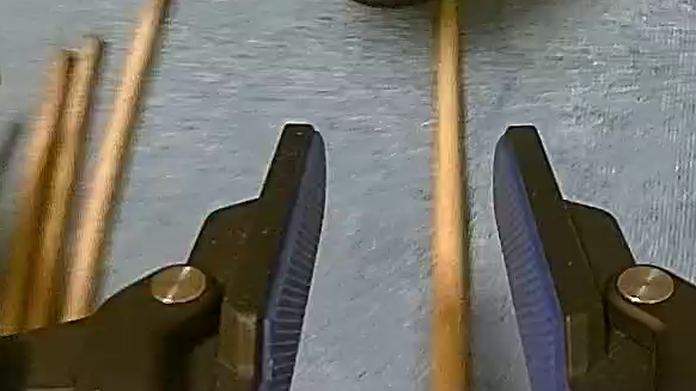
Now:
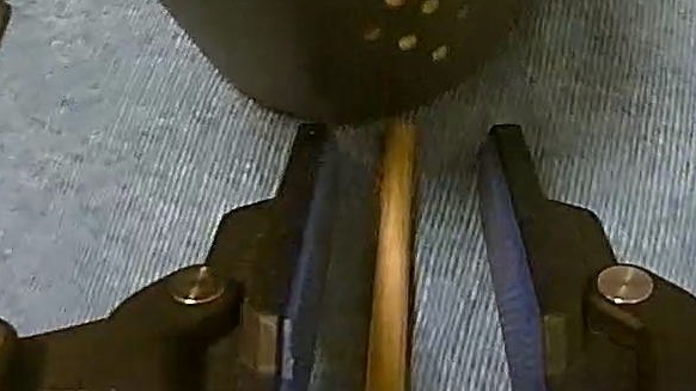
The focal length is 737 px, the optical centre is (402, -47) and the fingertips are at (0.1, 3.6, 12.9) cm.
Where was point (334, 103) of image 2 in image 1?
out of view
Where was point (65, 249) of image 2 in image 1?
[234, 114]
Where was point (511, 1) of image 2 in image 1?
out of view
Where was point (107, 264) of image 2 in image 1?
[265, 116]
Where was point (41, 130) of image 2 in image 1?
[211, 44]
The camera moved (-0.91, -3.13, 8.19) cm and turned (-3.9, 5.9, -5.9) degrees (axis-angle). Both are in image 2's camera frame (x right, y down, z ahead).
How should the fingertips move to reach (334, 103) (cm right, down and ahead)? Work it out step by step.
Same point in image 1: out of view, so can't triangulate
Estimated depth ≈ 12.4 cm
Right of the camera = (x − centre x) × depth / focal length = (334 − 402) × 12.4 / 737 = -1.1 cm
Down from the camera = (y − centre y) × depth / focal length = (103 − (-47)) × 12.4 / 737 = 2.5 cm
Offset = (right, down, depth) − fingertips = (-1.1, 2.5, 12.4) − (0.1, 3.6, 12.9) = (-1.2, -1.1, -0.5) cm
Would the fingertips close on that exact spot? maybe
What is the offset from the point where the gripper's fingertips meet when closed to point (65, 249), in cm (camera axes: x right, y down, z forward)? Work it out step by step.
Same point in image 1: (234, 114)
Lens distortion: too large to triangulate
Estimated depth ≈ 12.5 cm
Right of the camera ≈ -6.6 cm
Down from the camera ≈ 5.8 cm
Offset = (right, down, depth) − fingertips = (-6.6, 5.8, 12.5) − (0.1, 3.6, 12.9) = (-6.7, 2.2, -0.4) cm
Would the fingertips close on that exact spot? no
